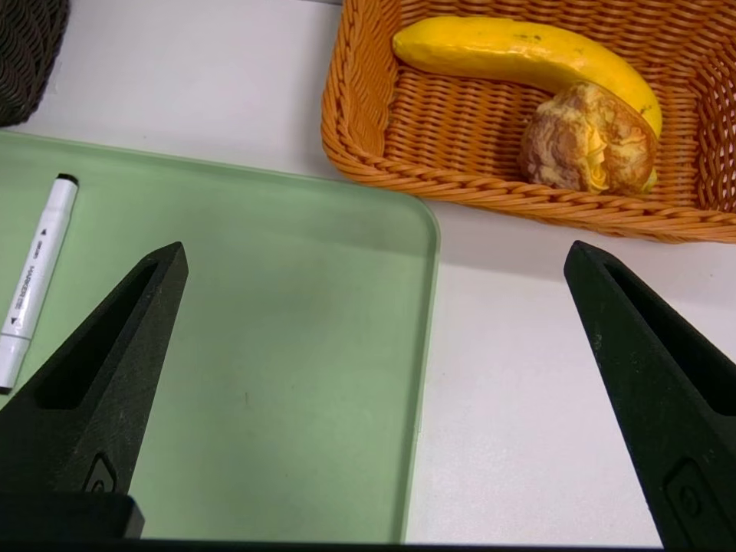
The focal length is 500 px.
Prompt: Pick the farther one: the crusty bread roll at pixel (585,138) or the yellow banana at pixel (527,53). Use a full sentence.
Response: Depth comparison of the crusty bread roll at pixel (585,138) and the yellow banana at pixel (527,53): the farther is the yellow banana.

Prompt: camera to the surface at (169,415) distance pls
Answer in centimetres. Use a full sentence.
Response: The depth at the surface at (169,415) is 30.6 cm.

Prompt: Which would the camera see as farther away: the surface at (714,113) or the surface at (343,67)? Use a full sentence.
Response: In terms of distance to the camera, between the surface at (714,113) and the surface at (343,67) the larger belongs to the surface at (714,113).

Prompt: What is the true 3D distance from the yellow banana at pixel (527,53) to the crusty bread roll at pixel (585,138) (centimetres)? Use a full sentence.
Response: The direct distance between the yellow banana at pixel (527,53) and the crusty bread roll at pixel (585,138) works out to 9.1 cm.

